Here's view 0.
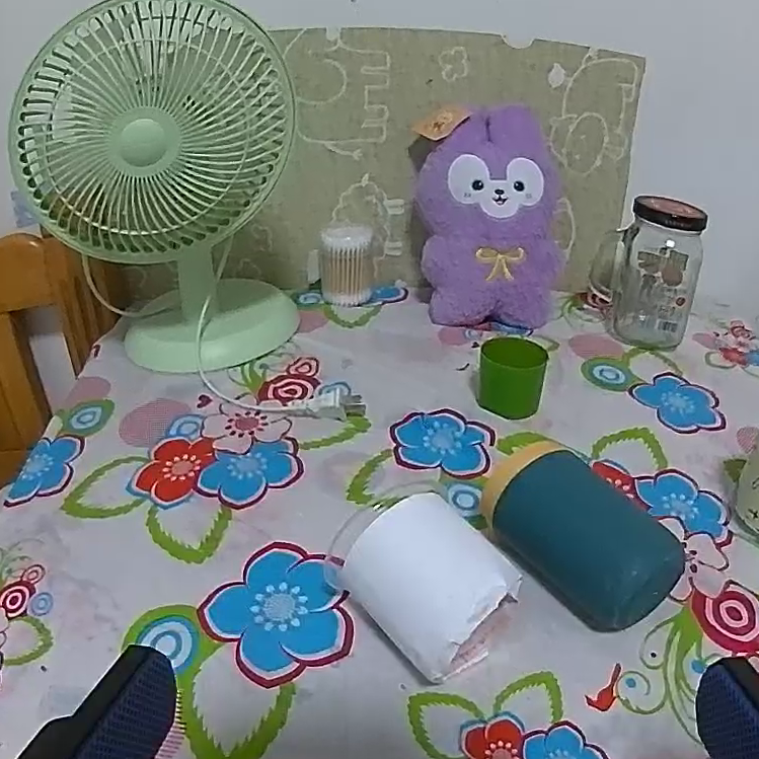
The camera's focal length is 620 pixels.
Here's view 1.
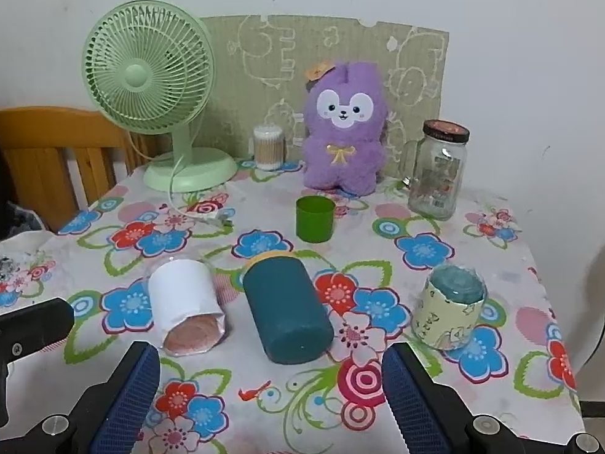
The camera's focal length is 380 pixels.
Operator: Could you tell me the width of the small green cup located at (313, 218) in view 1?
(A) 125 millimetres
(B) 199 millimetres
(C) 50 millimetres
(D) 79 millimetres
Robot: C
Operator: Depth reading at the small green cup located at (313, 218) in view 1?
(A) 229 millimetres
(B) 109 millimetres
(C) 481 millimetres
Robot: C
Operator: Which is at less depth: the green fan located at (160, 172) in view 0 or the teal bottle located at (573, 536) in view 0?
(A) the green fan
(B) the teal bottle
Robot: B
